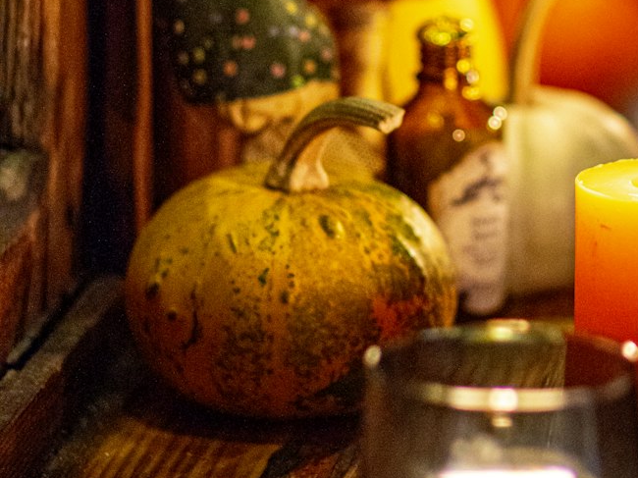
[INFO] the green speckled pumpkin at x=283, y=282 measured width (meters): 0.103
[INFO] greater camera distance (the green speckled pumpkin at x=283, y=282, the white mini pumpkin at x=552, y=148): white mini pumpkin
